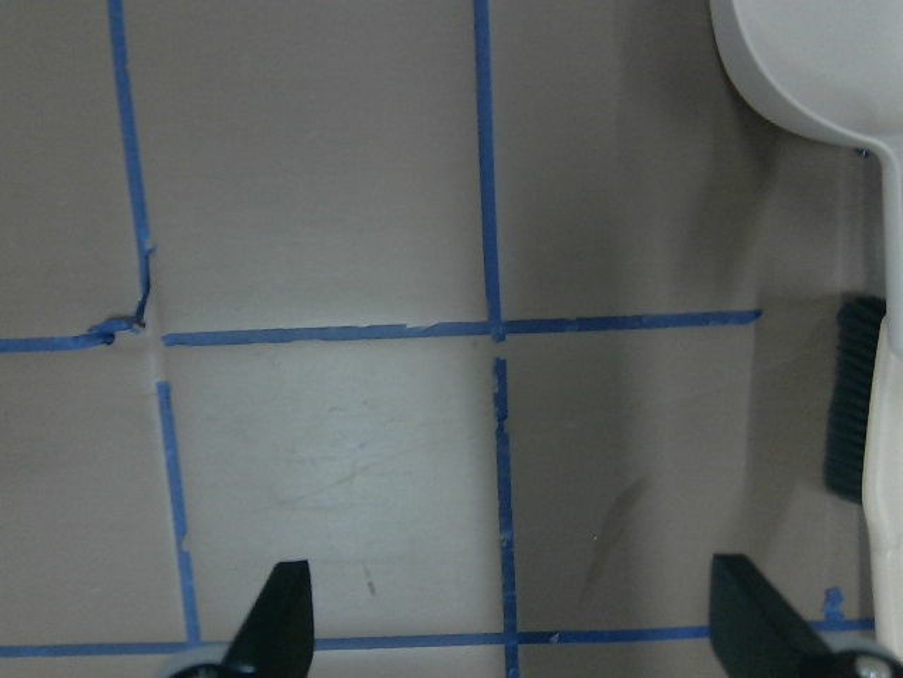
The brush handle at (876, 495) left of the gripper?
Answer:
Nope.
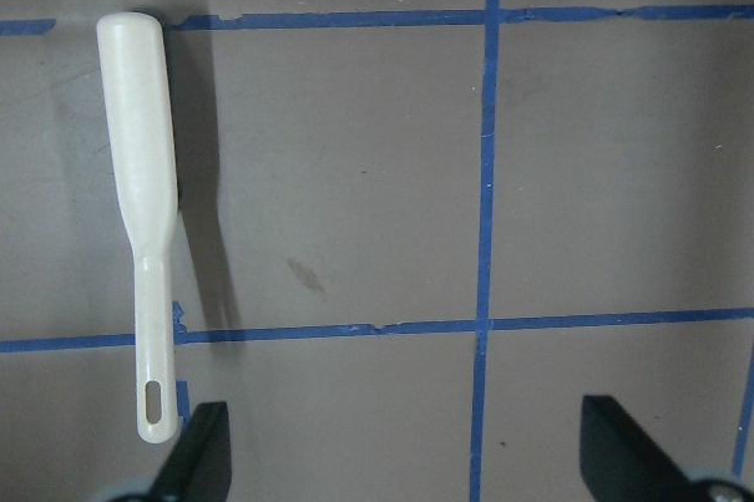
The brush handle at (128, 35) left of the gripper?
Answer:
Yep.
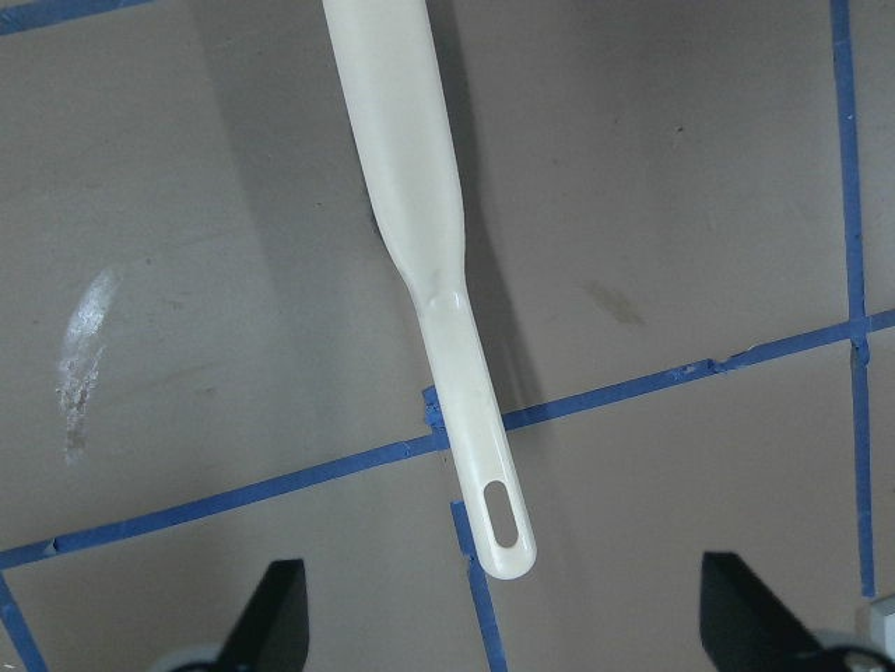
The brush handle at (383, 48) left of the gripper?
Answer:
Yep.
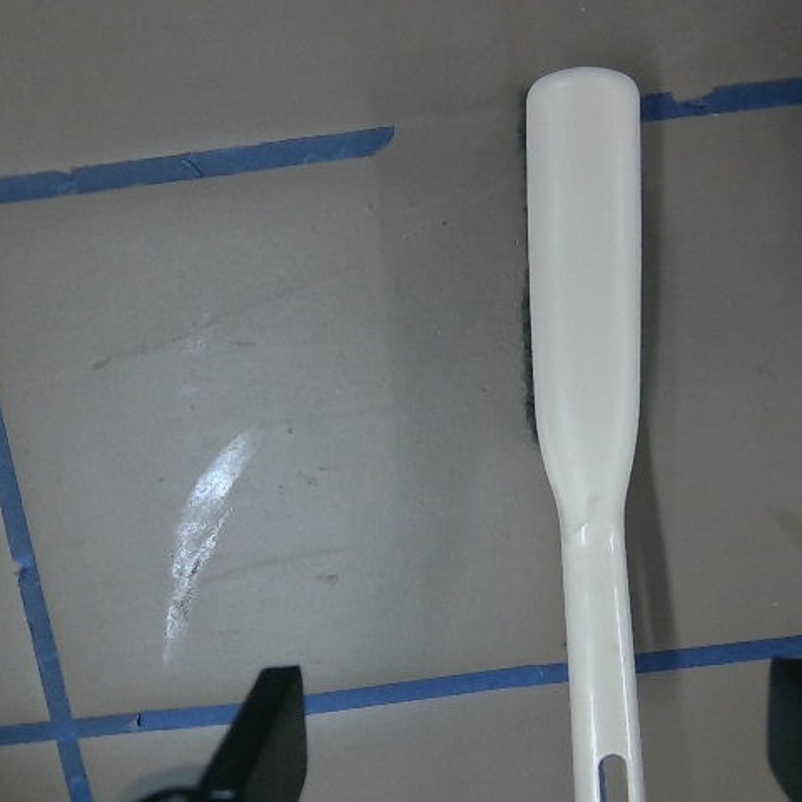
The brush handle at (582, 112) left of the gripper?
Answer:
Nope.
